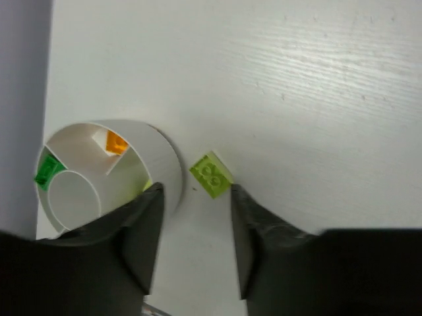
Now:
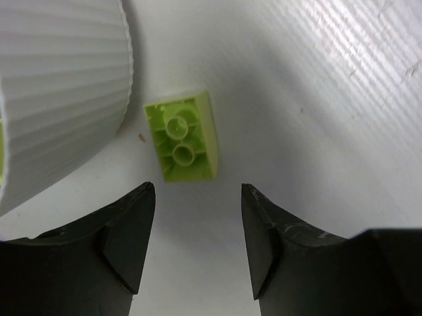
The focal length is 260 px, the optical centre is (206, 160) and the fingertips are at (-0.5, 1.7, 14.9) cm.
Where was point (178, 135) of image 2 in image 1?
[208, 174]
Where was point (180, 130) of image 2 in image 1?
[208, 171]
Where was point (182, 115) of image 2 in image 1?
[205, 164]
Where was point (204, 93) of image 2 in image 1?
[210, 150]
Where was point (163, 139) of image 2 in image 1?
[203, 180]
